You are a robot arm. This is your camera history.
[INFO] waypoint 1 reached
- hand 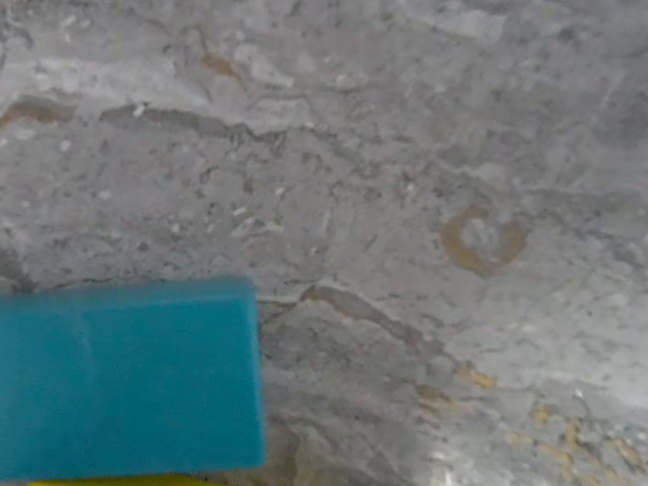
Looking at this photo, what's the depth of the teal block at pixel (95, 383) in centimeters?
9.1 centimetres
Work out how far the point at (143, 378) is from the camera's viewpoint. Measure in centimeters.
9.2 centimetres
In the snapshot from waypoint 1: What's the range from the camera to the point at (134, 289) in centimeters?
9.9 centimetres
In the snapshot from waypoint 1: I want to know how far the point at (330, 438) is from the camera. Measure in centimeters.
11.3 centimetres
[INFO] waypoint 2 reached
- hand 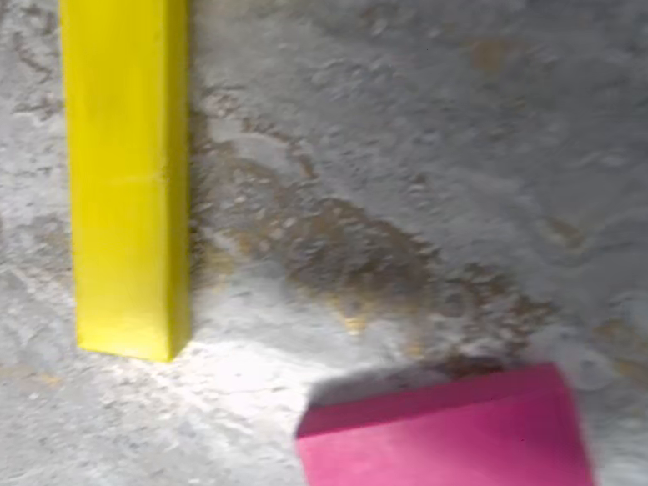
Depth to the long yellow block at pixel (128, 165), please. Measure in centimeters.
13.4 centimetres
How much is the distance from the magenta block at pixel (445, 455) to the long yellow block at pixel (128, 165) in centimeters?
9.8 centimetres
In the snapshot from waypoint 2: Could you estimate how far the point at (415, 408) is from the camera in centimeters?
13.6 centimetres
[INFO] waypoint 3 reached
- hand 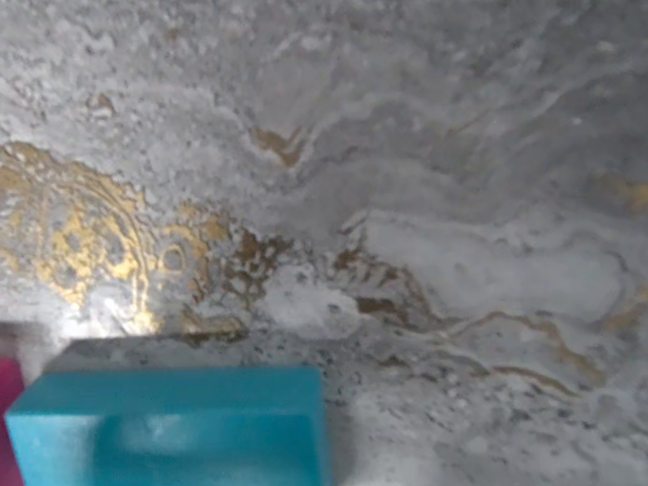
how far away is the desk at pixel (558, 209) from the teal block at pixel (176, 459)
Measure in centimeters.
7.3 centimetres
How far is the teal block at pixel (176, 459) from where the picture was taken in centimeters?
9.4 centimetres
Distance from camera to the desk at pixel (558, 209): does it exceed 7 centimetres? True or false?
true
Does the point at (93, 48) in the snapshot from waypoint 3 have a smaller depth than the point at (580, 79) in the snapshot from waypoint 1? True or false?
true
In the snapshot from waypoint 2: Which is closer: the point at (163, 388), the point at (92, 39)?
the point at (92, 39)
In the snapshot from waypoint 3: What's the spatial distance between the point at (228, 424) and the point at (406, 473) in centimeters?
3.9 centimetres
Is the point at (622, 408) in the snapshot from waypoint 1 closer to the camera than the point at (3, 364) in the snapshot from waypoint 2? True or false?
true
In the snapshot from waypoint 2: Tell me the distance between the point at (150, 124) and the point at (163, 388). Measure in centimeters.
7.3 centimetres
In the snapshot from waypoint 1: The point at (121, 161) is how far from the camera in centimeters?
10.1 centimetres
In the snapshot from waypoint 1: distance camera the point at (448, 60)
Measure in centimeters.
10.9 centimetres
